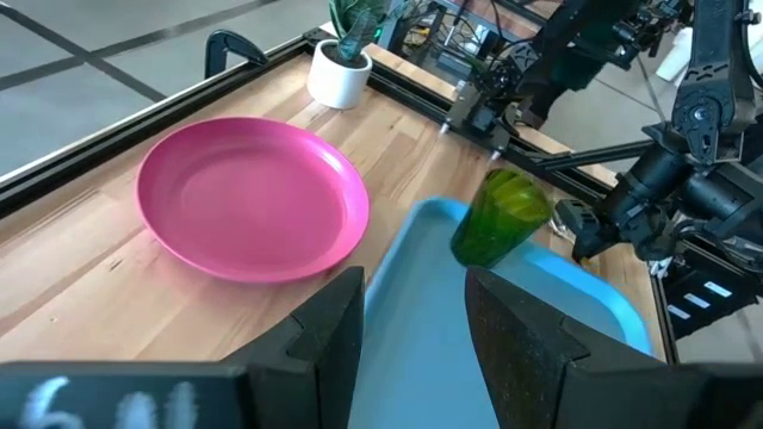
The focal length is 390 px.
Q1. Fingertips: closer than 10 in to the dark green cup at (509, 209)?
A1. No.

